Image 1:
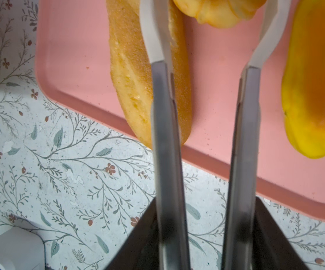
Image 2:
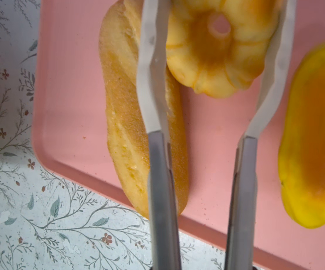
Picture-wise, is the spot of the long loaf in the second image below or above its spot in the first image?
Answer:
Below.
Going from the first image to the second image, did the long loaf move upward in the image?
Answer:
No.
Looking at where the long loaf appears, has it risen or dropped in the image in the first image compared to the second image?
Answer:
Risen.
